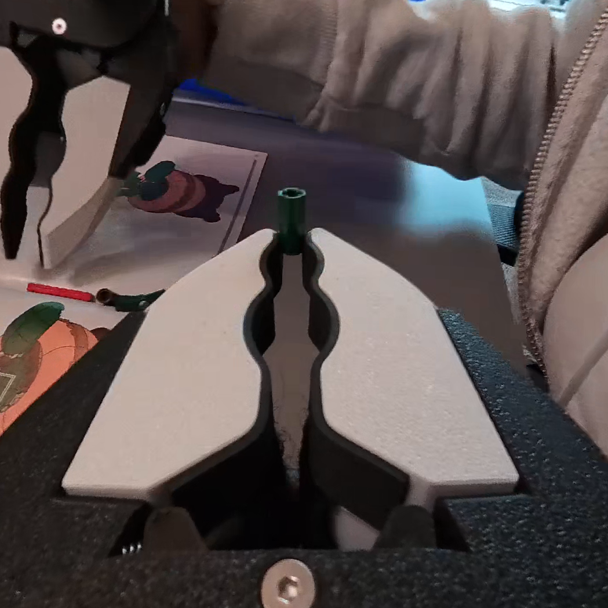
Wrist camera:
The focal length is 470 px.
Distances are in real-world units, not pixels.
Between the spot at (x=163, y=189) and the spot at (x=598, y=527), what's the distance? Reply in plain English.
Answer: They're about 0.301 meters apart.
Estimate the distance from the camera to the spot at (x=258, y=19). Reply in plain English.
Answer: The camera is 0.245 meters from the spot at (x=258, y=19).
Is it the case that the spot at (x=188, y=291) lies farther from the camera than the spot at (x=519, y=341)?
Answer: No.
